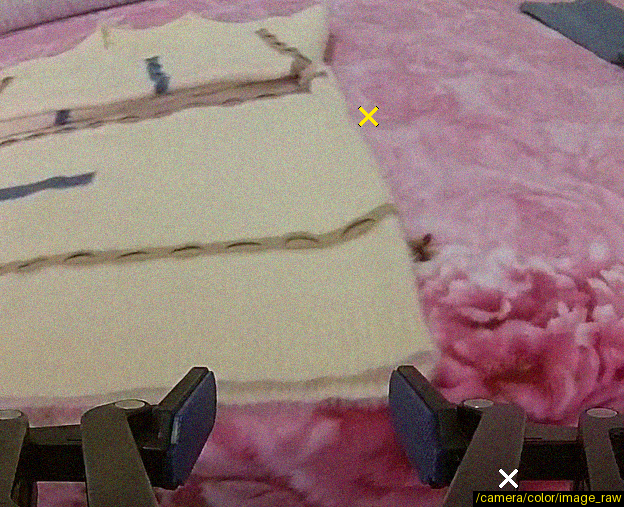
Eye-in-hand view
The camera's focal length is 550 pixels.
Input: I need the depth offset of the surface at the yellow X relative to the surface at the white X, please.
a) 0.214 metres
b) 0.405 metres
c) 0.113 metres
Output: b
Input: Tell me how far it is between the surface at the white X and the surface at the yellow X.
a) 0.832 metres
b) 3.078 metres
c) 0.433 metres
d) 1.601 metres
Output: c
